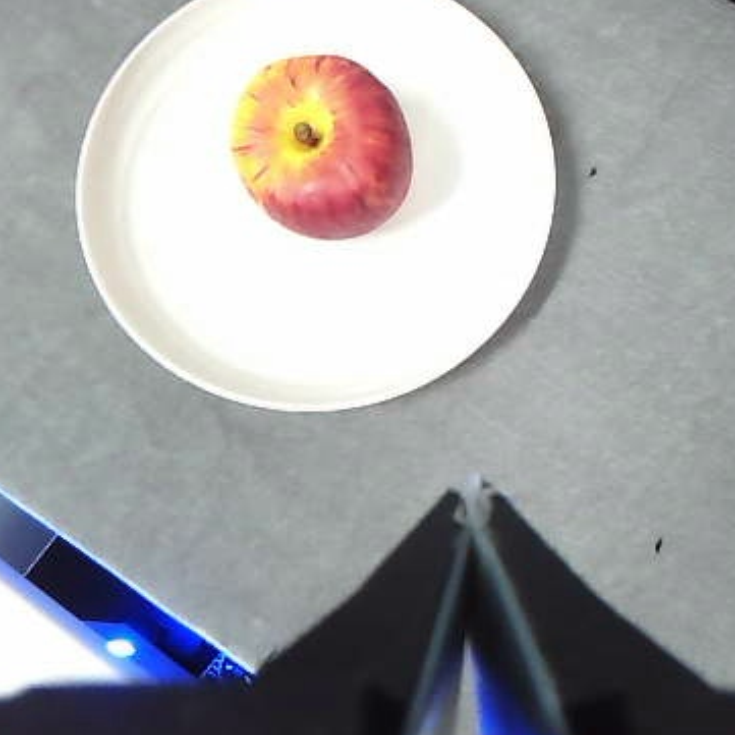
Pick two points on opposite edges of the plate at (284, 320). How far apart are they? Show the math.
Actual span ≈ 20.1 cm
Edge pixels: (78, 187), (554, 187)
Span in the image = 554 - 78 = 476 px
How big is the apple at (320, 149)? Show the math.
Actual span ≈ 7.0 cm
Edge pixels: (320, 55), (320, 237)
Span in the image = 237 - 55 = 182 px
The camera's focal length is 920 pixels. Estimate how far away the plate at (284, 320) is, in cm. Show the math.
Distance = focal length * actual span / span in the image = 920 * 20.1 / 476 = 38.8 cm
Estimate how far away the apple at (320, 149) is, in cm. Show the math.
Distance = focal length * actual span / span in the image = 920 * 7.0 / 182 = 35.4 cm
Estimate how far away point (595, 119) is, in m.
0.422
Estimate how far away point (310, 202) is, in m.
0.354
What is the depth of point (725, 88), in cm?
42.3
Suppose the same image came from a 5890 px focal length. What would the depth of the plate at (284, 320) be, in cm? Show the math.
Distance = focal length * actual span / span in the image = 5890 * 20.1 / 476 = 248.7 cm
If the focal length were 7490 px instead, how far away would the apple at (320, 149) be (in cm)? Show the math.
Distance = focal length * actual span / span in the image = 7490 * 7.0 / 182 = 288.1 cm
